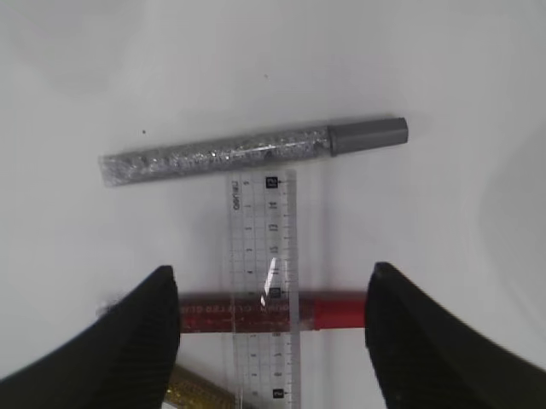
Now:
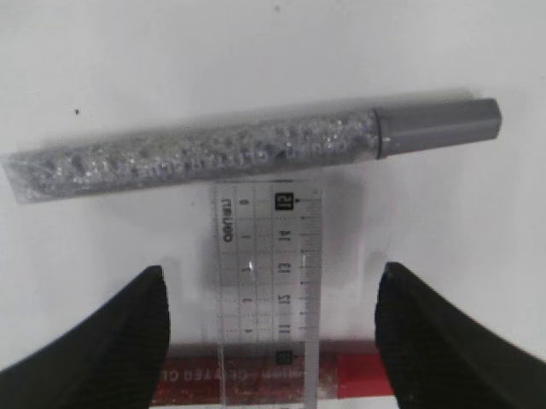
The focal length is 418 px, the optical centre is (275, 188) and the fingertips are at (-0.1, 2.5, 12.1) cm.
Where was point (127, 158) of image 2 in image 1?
[175, 156]
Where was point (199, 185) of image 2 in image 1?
[218, 173]
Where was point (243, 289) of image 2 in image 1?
[246, 241]
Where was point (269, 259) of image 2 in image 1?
[263, 221]
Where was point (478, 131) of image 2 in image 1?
[392, 137]
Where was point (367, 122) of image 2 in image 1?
[322, 132]
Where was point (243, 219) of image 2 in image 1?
[246, 194]
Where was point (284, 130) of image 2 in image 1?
[271, 138]
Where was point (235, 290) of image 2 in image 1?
[241, 242]
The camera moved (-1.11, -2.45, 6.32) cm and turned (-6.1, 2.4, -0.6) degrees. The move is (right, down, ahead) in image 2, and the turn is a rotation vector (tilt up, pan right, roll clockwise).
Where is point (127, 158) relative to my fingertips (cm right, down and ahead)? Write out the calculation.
Same point in image 1: (175, 156)
Lens distortion: small
Without the rotation = (175, 156) rotated by (6.1, -2.4, 0.6) degrees = (155, 109)
Disparity in y = 109 − 158 = -49 px
Pixels from centre = 109 − 188 = -79 px
Depth = (focal length × move down − pixels from centre × move ahead) / disparity = (418 × (-2.45) − (-79) × 6.32) / (-49) = (-1024.1 − (-499.28)) / (-49) = -524.82 / (-49) = 10.7 cm
Right of the camera = (x − centre x) × depth / focal length = (127 − 275) × 10.7 / 418 = -3.8 cm
Down from the camera = (y − centre y) × depth / focal length = (158 − 188) × 10.7 / 418 = -0.8 cm
Offset = (right, down, depth) − fingertips = (-3.8, -0.8, 10.7) − (-0.1, 2.5, 12.1) = (-3.7, -3.3, -1.4) cm
Would closing now pinch that exact spot? no
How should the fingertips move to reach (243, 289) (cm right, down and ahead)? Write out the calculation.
Same point in image 1: (246, 241)
Lens distortion: small
Without the rotation = (246, 241) rotated by (6.1, -2.4, 0.6) degrees = (228, 196)
Disparity in y = 196 − 289 = -93 px
Pixels from centre = 196 − 188 = 8 px
Depth = (focal length × move down − pixels from centre × move ahead) / disparity = (418 × (-2.45) − 8 × 6.32) / (-93) = (-1024.1 − 50.56) / (-93) = -1074.66 / (-93) = 11.6 cm
Right of the camera = (x − centre x) × depth / focal length = (243 − 275) × 11.6 / 418 = -0.9 cm
Down from the camera = (y − centre y) × depth / focal length = (289 − 188) × 11.6 / 418 = 2.8 cm
Offset = (right, down, depth) − fingertips = (-0.9, 2.8, 11.6) − (-0.1, 2.5, 12.1) = (-0.8, 0.3, -0.5) cm
Would closing now pinch that exact spot? yes
